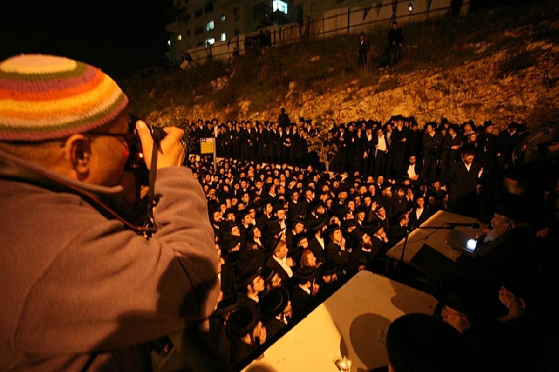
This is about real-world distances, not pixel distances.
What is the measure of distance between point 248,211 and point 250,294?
3.24 m

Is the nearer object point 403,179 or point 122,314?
point 122,314

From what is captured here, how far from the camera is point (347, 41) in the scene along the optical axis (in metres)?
21.9

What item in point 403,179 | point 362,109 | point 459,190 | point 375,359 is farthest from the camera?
point 362,109

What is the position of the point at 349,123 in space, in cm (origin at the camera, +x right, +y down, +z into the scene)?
(339, -304, 1403)

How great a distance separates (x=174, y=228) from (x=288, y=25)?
30.6 m

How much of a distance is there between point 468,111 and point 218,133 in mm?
13959

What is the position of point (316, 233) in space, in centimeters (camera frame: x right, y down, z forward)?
(87, 113, 688)

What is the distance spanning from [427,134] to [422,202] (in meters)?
4.02

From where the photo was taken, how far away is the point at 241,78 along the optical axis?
26.6 meters

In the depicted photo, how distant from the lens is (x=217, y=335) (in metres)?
4.02

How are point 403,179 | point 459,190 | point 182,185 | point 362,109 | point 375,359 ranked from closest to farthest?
1. point 182,185
2. point 375,359
3. point 459,190
4. point 403,179
5. point 362,109

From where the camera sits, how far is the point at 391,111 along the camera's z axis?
16.2m

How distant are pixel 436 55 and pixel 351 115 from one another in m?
5.63

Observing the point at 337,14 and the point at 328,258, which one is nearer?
the point at 328,258

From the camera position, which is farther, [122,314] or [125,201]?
[125,201]

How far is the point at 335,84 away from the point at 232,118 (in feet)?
29.5

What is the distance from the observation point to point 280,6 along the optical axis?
45344mm

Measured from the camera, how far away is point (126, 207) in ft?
3.76

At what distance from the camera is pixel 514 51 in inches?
547

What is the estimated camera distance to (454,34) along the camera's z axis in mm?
16688

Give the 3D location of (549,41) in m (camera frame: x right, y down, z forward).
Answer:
(12.25, -6.57, 13.17)

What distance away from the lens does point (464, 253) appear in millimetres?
4000
